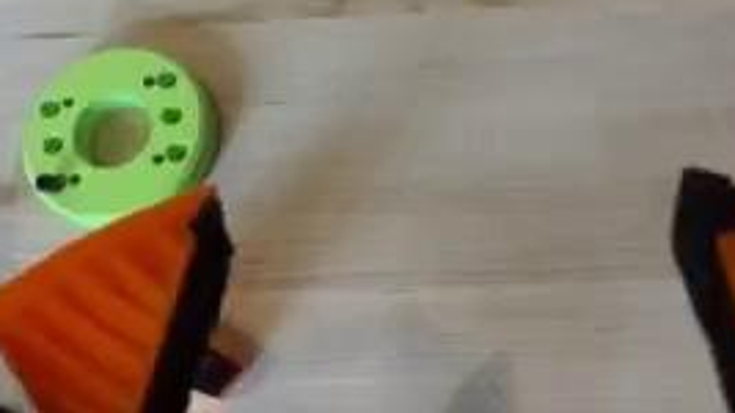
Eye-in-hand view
the surface at 364,348 distance from viewpoint - 45.3 centimeters
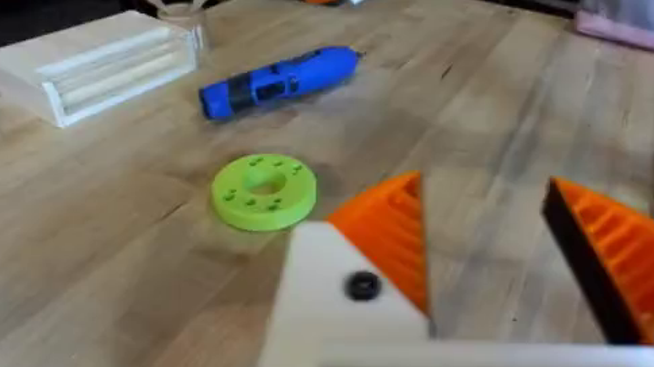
the surface at 65,128 distance from viewpoint - 54.2 centimeters
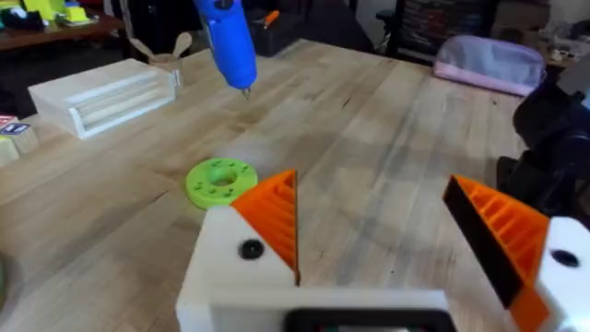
the surface at 56,315 distance from viewpoint - 29.5 centimeters
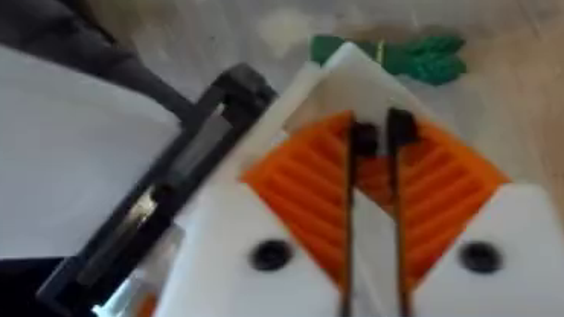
the surface at 11,229 distance from viewpoint - 17.9 centimeters
